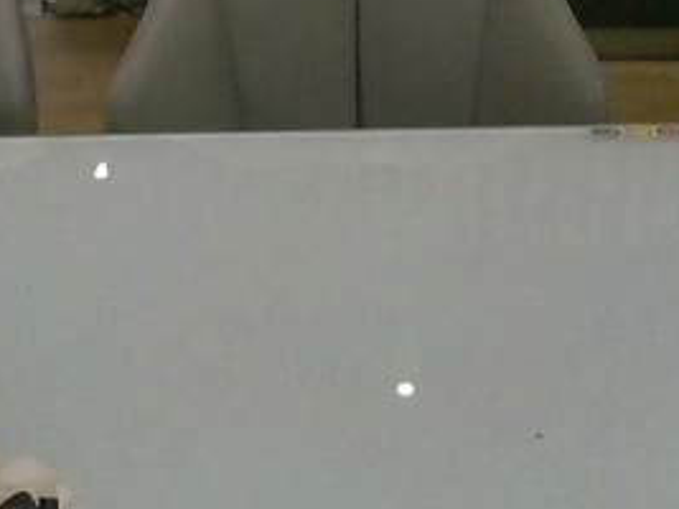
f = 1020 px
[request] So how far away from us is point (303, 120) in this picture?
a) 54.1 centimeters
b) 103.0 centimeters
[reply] b) 103.0 centimeters
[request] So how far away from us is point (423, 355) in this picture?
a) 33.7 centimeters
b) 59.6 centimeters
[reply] b) 59.6 centimeters
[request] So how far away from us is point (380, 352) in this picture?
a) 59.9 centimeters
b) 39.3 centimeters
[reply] a) 59.9 centimeters
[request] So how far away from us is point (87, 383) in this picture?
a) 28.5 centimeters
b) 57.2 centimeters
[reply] b) 57.2 centimeters
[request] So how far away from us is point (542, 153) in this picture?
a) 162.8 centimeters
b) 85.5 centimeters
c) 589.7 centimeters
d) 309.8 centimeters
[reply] b) 85.5 centimeters
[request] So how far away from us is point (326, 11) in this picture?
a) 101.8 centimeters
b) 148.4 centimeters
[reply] a) 101.8 centimeters
